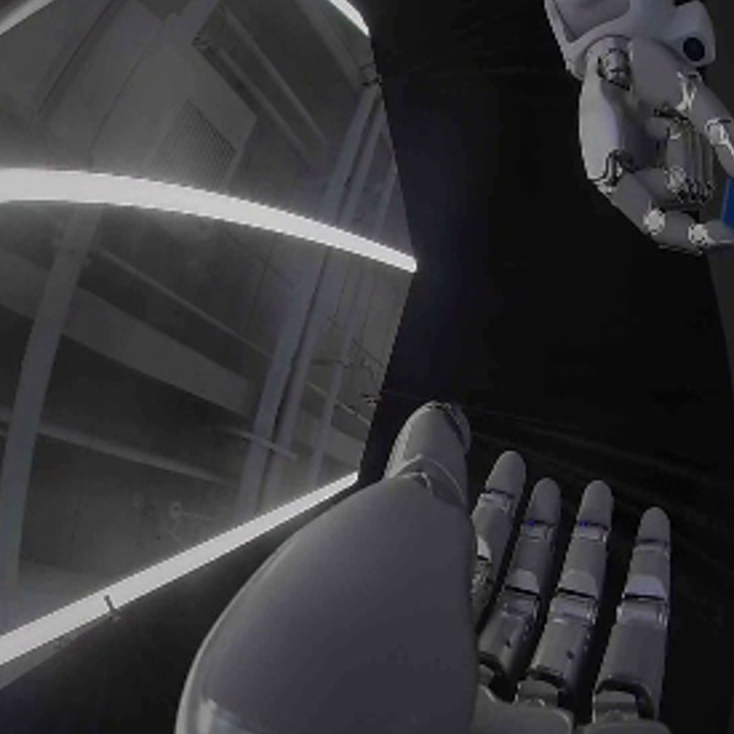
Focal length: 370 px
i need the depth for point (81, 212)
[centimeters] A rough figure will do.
146cm
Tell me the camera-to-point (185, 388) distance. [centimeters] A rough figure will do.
218cm
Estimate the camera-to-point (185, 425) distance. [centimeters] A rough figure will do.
224cm
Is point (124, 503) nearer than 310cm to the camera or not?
yes
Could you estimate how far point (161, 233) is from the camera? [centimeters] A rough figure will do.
202cm
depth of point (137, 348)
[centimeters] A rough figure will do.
193cm
